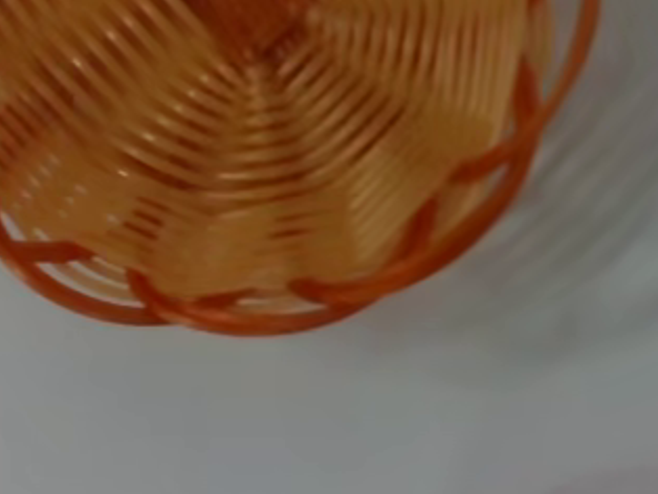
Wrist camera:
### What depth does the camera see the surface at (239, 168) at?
Approx. 21.5 cm.

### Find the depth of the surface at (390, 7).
Approx. 21.0 cm.

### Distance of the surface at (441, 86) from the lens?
Approx. 20.1 cm.

